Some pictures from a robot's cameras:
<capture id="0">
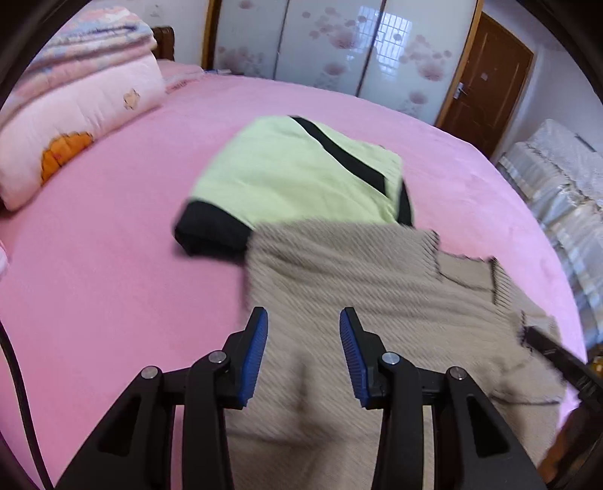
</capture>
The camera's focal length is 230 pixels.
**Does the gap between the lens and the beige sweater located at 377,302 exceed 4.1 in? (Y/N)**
Y

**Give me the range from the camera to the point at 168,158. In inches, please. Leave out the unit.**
13.3

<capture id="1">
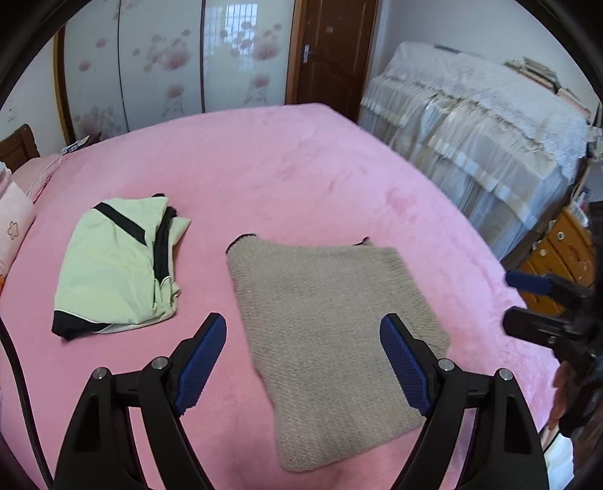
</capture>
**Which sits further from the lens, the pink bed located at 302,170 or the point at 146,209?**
pink bed located at 302,170

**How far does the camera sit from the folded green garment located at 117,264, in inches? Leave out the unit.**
12.9

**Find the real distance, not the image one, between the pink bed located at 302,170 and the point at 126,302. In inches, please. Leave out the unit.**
21.3

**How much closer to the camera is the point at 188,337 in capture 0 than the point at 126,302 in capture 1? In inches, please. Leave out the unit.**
4.8

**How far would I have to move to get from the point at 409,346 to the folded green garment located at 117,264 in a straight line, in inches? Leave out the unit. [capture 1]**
17.8

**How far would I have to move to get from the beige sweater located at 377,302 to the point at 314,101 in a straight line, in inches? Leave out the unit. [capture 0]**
33.3

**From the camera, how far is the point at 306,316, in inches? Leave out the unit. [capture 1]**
12.8

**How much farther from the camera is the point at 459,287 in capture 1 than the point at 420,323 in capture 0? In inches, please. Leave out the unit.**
7.6

